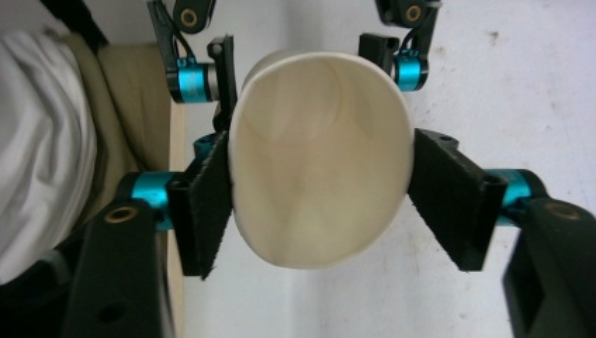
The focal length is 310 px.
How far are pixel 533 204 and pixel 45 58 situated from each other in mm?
408

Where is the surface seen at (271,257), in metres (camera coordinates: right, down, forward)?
(-0.008, 0.029, 0.101)

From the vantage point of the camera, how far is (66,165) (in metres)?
0.26

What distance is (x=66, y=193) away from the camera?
255 mm

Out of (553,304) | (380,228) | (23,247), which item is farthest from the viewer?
(23,247)

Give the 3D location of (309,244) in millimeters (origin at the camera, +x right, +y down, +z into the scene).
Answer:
(4, 27, 108)

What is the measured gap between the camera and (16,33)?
1.015 ft

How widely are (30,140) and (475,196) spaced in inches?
12.71

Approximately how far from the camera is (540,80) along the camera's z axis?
0.25m

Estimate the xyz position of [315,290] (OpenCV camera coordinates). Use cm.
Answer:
(1.2, 8.4, 21.1)

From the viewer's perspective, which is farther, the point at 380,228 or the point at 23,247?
the point at 23,247

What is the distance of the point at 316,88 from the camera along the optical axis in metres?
0.14

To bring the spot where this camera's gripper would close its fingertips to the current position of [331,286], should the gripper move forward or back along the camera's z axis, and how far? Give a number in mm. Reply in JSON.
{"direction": "forward", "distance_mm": 99}

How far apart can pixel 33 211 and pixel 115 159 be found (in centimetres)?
8.2

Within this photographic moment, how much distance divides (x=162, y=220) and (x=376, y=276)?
175 mm

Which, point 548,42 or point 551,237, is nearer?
point 551,237

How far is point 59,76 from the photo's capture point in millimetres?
304

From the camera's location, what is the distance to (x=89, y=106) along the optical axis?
308mm

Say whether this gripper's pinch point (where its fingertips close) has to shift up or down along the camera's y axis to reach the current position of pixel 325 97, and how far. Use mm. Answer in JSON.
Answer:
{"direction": "up", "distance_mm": 38}

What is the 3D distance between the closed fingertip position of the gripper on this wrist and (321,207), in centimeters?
1.1

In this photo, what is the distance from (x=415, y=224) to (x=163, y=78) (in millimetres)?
307

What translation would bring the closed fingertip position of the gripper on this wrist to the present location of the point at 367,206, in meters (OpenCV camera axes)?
(0.016, 0.007, -0.002)

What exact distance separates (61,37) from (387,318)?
44.2 cm

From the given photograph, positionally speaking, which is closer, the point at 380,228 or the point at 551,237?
the point at 551,237

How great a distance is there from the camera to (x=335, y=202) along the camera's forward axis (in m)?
0.12

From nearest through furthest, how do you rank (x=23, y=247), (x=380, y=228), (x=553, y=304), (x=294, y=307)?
(x=553, y=304)
(x=380, y=228)
(x=294, y=307)
(x=23, y=247)

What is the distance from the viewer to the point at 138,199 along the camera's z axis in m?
0.07
